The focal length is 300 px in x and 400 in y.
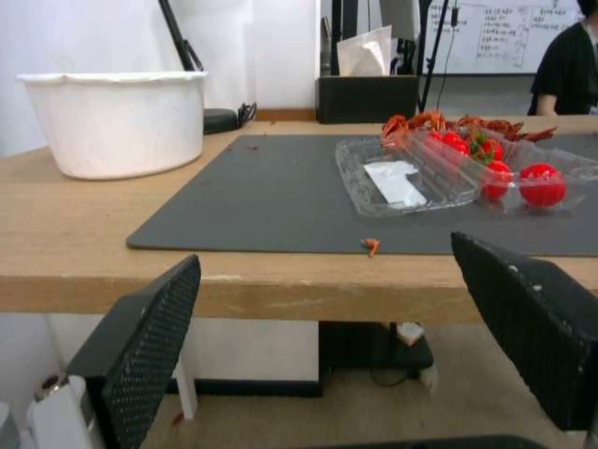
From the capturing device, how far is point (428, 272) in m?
0.197

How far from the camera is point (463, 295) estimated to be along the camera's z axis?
18.5cm

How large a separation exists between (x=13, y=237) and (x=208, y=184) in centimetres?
17.2

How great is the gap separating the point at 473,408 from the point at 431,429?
0.180m

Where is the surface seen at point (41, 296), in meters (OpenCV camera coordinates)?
(-0.175, 0.036, 0.204)

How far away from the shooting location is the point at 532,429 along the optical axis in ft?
3.206

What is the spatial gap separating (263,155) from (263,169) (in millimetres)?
68

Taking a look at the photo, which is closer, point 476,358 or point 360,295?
point 360,295

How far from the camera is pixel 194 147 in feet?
1.403

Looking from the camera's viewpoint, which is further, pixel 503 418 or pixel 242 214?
pixel 503 418

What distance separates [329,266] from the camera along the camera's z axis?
20.4 cm

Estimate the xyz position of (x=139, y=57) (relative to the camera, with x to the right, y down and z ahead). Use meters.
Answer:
(-0.410, -0.327, 0.774)

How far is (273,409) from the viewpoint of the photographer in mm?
1050

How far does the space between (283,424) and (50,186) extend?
873 millimetres

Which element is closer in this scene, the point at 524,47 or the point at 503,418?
the point at 503,418

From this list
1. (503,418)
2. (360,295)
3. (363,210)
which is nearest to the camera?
(360,295)

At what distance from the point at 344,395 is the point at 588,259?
0.988 metres

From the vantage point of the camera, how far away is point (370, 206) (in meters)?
0.256

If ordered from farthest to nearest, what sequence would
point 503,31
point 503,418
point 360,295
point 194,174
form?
point 503,31, point 503,418, point 194,174, point 360,295

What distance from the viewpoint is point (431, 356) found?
1130 mm

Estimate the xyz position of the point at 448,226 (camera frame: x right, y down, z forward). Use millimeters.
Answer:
(124, 0, 248)

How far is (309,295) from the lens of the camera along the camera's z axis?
0.628 ft

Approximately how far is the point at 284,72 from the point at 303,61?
4.9 cm
